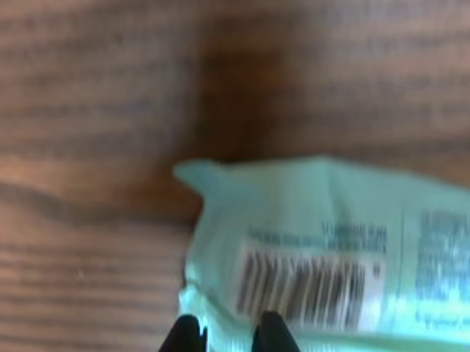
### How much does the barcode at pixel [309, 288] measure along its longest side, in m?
close to 0.02 m

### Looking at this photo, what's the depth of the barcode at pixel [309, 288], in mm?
Looks like 96 mm.

